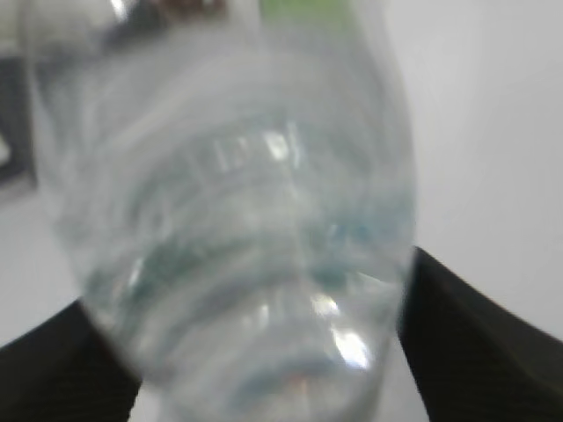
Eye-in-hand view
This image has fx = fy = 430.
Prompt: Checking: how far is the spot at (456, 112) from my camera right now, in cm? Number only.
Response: 23.5

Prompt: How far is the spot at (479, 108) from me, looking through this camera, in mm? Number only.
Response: 235

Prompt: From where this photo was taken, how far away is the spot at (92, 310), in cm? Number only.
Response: 8.8

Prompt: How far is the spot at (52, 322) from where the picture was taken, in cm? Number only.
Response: 8.4

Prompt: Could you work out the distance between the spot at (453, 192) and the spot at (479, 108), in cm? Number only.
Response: 6.4

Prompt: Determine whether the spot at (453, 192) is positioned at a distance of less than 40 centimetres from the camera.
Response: yes

